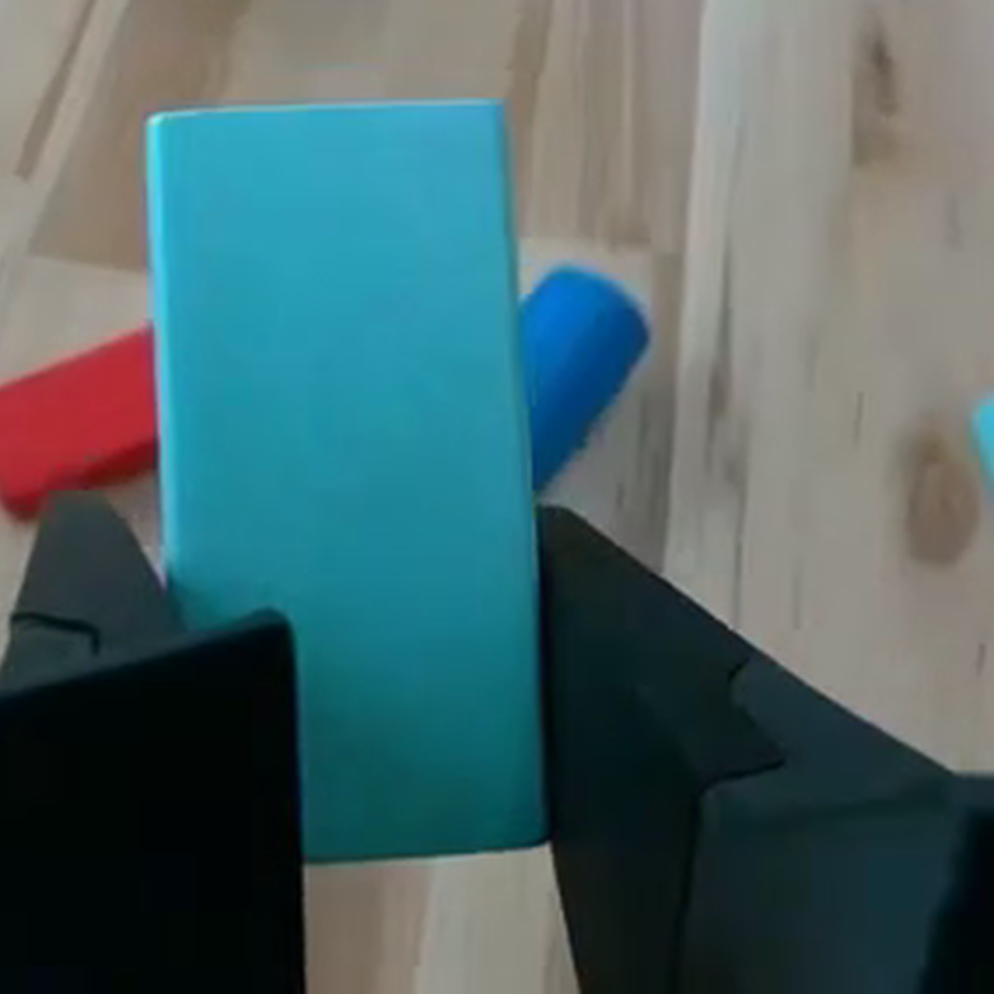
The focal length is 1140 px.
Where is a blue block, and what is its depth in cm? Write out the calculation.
Pixel: (575, 362)
Endpoints: (586, 267), (586, 446)
Apparent size = 446 - 267 = 179 px
Actual size ≈ 4.1 cm
Distance from the camera = focal length * actual size / apparent size = 1140 * 4.1 / 179 = 26.1 cm
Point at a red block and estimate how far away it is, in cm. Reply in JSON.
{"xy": [57, 411], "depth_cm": 26.2}
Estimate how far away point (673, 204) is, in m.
0.302
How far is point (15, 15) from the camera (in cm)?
32.6
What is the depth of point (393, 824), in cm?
9.0
